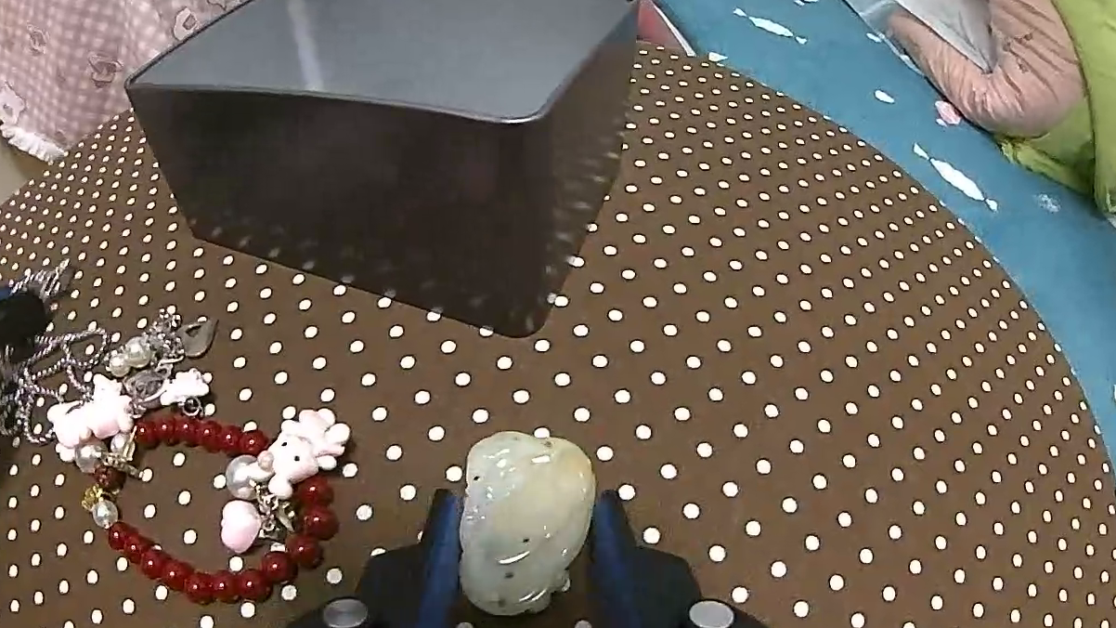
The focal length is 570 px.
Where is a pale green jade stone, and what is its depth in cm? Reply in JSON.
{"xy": [523, 518], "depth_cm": 10.9}
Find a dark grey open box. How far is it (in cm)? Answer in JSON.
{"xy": [386, 133], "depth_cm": 11.7}
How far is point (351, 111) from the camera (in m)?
0.115
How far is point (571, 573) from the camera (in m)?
0.122
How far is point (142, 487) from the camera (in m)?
0.131
